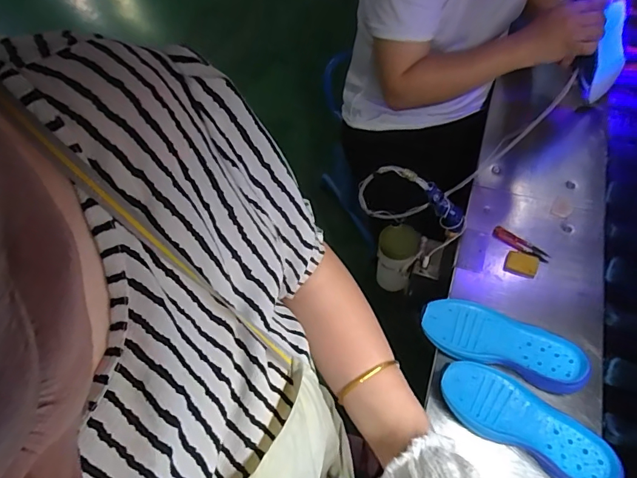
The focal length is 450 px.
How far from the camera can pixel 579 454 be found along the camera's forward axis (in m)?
0.589

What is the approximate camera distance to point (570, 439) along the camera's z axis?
0.600 m

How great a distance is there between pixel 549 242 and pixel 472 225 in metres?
0.139

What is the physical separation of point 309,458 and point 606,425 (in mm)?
612

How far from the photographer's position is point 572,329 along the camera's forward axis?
73.8 centimetres

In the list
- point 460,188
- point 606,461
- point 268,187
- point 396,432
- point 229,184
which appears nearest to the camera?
point 229,184

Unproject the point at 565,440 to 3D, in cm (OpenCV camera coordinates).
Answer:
(33.3, 27.1, 60.1)

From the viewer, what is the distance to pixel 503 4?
95.9 centimetres

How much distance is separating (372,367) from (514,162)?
2.387 feet

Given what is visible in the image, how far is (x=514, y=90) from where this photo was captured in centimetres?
100.8

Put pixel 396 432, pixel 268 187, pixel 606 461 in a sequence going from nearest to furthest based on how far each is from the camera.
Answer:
pixel 268 187 < pixel 396 432 < pixel 606 461

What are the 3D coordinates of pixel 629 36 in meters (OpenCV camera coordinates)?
(0.887, -0.579, 1.272)

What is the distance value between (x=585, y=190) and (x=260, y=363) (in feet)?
2.802

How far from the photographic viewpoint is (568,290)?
76.2cm

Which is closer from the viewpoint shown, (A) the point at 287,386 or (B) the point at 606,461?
(A) the point at 287,386

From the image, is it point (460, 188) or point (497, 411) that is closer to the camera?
point (497, 411)

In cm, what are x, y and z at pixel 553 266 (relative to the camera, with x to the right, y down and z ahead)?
(41.4, 4.9, 78.6)

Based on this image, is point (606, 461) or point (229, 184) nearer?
point (229, 184)

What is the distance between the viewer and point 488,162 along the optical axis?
0.930 metres

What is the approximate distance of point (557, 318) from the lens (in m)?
0.747

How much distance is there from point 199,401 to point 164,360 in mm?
31

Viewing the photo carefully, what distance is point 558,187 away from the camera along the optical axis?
0.894 m

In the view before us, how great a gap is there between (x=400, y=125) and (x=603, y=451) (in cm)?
77.6
